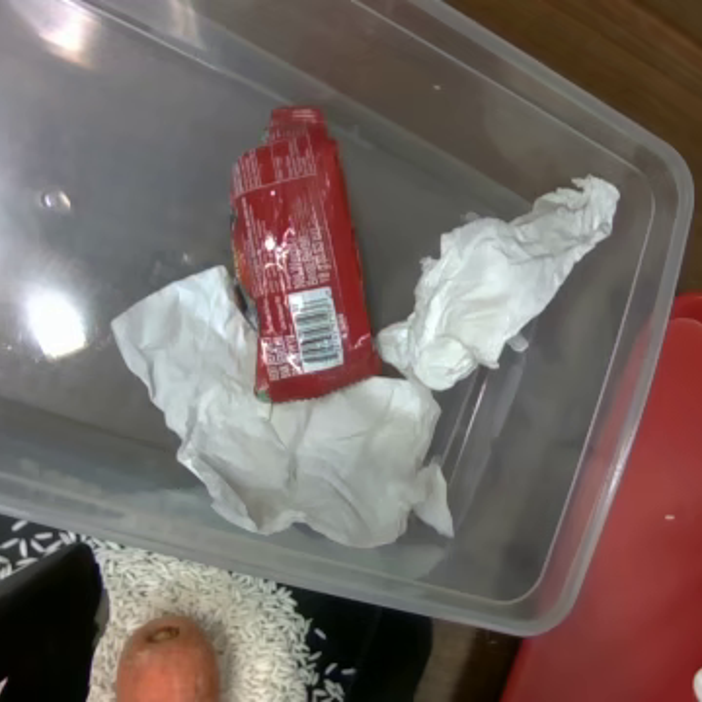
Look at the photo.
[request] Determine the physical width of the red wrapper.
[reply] Looks like 49 mm.
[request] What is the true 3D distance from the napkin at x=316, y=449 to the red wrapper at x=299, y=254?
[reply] approx 80 mm
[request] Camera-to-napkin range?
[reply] Depth: 263 mm.
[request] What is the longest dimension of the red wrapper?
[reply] Around 117 mm, longest side.
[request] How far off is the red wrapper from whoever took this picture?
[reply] Depth: 249 mm.
